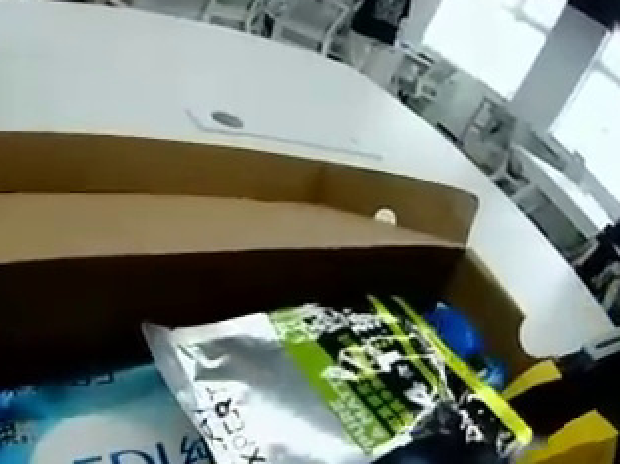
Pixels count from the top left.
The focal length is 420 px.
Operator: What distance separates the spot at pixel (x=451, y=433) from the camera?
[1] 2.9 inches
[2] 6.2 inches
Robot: [2]
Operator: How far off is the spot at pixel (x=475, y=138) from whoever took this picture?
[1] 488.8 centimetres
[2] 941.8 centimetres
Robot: [1]
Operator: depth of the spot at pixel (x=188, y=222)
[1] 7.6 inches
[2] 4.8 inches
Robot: [1]
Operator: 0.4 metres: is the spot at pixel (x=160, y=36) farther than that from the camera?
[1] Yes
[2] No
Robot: [1]
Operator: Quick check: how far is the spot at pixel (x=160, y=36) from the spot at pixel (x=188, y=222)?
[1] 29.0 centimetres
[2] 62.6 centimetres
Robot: [2]
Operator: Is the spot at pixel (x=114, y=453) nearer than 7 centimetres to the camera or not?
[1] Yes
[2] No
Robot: [2]
